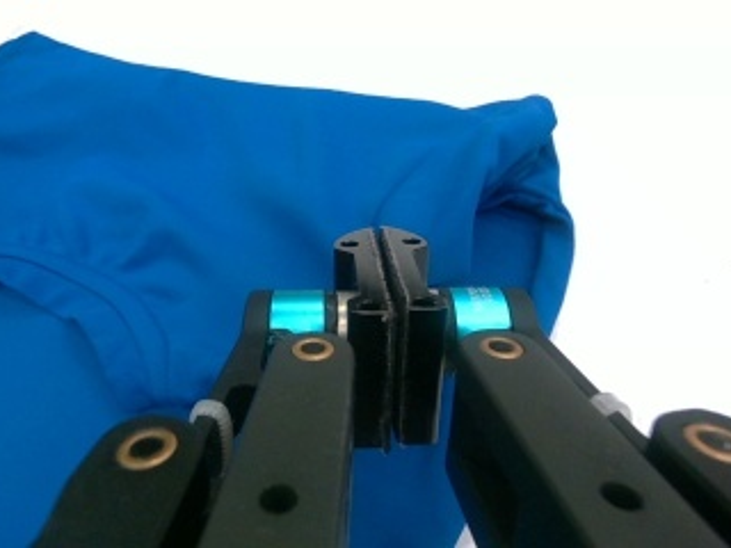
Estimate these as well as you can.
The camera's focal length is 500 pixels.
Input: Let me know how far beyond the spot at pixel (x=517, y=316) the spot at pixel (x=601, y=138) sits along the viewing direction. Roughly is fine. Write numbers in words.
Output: Four inches
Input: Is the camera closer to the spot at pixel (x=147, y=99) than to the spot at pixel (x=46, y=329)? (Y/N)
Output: N
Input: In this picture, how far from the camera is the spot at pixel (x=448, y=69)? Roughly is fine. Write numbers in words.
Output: Nine inches
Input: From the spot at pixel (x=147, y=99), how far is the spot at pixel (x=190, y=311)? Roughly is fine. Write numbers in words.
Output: Five inches
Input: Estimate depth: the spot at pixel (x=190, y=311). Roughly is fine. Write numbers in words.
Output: Seven inches
